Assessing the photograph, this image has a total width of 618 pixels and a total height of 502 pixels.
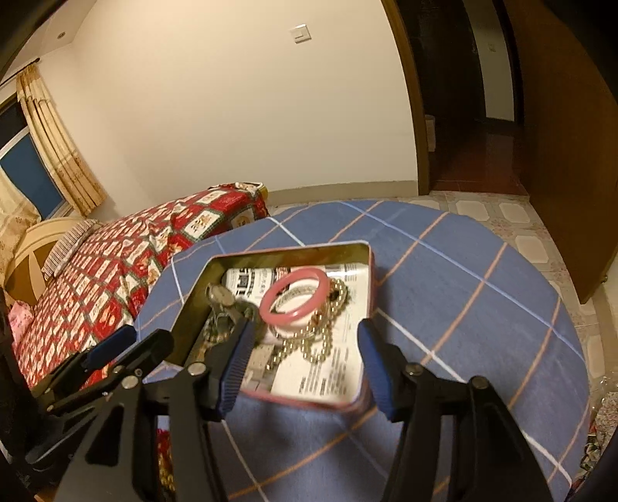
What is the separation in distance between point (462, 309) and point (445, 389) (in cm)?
14.5

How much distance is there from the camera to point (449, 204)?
1.141 meters

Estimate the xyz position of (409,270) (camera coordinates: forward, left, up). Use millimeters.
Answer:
(227, -111, -7)

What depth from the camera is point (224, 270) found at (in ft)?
0.991

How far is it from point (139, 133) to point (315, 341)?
2119 mm

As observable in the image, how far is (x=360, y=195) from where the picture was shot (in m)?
1.407

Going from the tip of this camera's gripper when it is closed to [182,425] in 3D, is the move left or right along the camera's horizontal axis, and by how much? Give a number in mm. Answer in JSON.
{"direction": "left", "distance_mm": 35}

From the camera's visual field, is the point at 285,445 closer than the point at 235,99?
Yes

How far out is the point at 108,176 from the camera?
153.7 cm

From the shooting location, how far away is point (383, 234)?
27.0 centimetres

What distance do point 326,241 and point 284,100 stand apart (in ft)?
3.814

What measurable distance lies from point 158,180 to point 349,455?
2274mm

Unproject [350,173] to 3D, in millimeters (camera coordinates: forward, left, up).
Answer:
(1317, -292, 539)

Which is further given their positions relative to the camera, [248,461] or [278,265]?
[278,265]

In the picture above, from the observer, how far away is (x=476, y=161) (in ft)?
4.506

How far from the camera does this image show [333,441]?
5.67 inches

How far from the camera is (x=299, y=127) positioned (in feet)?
3.856

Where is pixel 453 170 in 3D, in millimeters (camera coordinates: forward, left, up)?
(1365, -1100, 681)

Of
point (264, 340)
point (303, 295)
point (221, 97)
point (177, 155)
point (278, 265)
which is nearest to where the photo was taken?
point (264, 340)

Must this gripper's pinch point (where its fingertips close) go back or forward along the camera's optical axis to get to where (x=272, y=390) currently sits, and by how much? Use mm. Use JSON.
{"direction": "forward", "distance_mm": 60}

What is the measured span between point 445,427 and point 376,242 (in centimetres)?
21.0

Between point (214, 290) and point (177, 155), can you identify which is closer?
point (214, 290)

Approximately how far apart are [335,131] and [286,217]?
1.041m

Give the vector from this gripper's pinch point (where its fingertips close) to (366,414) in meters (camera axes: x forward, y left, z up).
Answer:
(0.023, -0.049, -0.081)

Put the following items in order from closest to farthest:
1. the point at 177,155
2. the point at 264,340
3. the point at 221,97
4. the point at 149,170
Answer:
the point at 264,340 < the point at 221,97 < the point at 177,155 < the point at 149,170

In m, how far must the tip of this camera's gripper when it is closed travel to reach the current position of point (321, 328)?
0.091

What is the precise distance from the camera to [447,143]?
1692 millimetres
